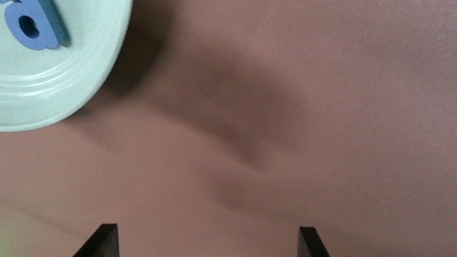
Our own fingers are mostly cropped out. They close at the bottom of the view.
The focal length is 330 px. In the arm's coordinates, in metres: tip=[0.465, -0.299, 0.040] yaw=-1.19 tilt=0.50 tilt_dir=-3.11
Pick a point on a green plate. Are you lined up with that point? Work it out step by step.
Green plate: pixel (81, 85)
Where the gripper would land: (226, 179)
Error right in the picture ≈ -0.067 m
Error up in the picture ≈ 0.070 m
Picture right, in the arm's axes = (cos(yaw), sin(yaw)) = (cos(-1.19), sin(-1.19)) = (0.372, -0.928)
Picture up, in the arm's axes = (-sin(yaw), cos(yaw)) = (0.928, 0.372)
Move = error right × picture right + error up × picture up = -0.067 × (0.372, -0.928) + 0.070 × (0.928, 0.372) = (0.040, 0.088) m
Target = tip + move = (0.465, -0.299) + (0.040, 0.088) = (0.505, -0.211) m
Length of the move = √(0.040² + 0.088²) = 0.097 m
Lined up (within 0.02 m)? 0.097 ≥ 0.02, so no
